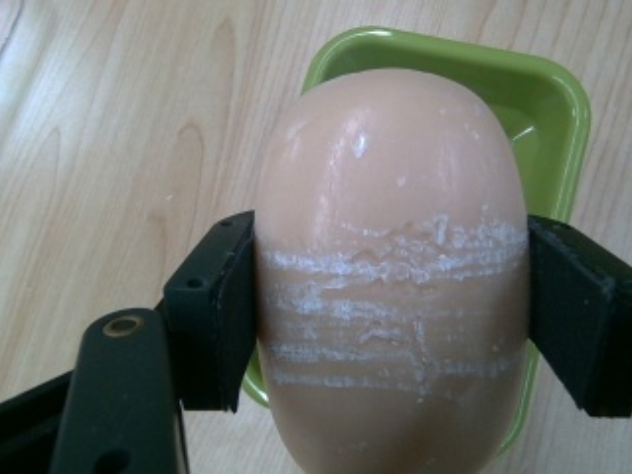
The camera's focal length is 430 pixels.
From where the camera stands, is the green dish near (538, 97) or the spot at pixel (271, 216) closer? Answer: spot at pixel (271, 216)
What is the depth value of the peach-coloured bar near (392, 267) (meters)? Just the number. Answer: 0.070
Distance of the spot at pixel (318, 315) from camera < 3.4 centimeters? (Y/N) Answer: N.
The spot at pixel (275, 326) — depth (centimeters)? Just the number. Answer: 7.7
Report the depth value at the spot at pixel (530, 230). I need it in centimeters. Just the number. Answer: 8.2
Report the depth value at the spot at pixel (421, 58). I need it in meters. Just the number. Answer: 0.139
